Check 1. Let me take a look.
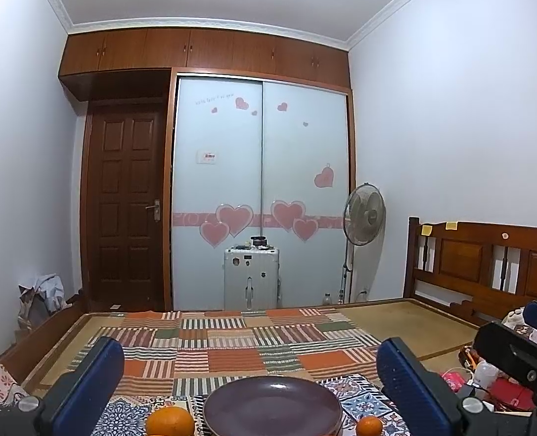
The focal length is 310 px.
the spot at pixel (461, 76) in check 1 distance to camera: 1.3 meters
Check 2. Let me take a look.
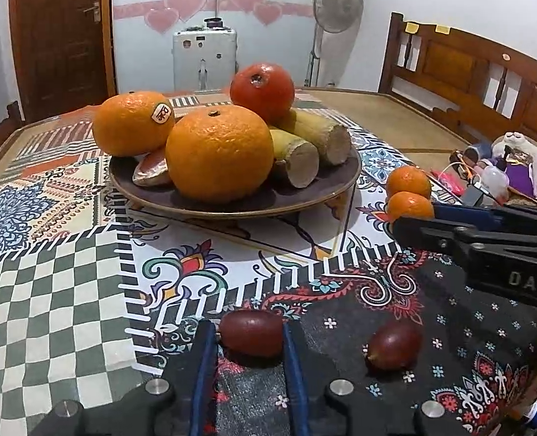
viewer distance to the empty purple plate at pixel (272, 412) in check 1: 0.4 meters
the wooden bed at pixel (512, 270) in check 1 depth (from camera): 1.1 meters
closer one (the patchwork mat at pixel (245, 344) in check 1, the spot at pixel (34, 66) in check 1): the patchwork mat at pixel (245, 344) in check 1
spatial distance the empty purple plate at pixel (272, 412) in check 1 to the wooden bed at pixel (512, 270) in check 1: 1.4 meters
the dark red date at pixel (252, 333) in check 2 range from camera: 0.1 meters
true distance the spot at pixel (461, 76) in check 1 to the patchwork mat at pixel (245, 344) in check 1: 1.8 meters
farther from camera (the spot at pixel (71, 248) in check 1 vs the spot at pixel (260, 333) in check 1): the spot at pixel (71, 248) in check 1
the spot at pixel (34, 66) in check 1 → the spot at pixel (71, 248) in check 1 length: 1.8 meters
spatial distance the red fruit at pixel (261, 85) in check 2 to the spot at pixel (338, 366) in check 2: 0.2 meters
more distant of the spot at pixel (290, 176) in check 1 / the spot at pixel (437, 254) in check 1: the spot at pixel (290, 176) in check 1
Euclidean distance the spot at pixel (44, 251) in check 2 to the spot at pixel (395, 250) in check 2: 0.2 meters
